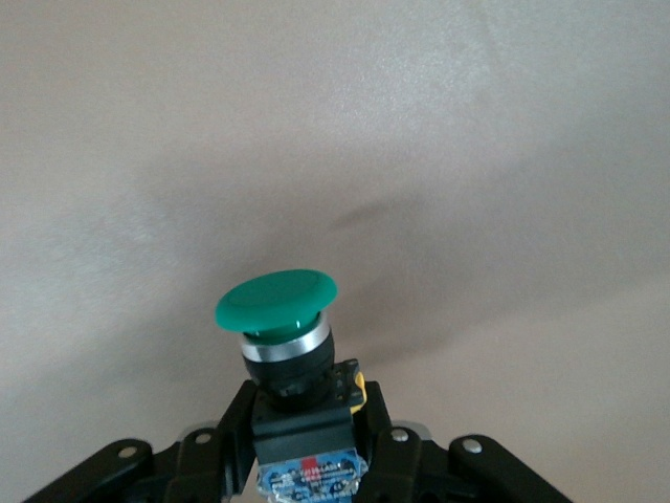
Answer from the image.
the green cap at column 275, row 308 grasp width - 4 cm
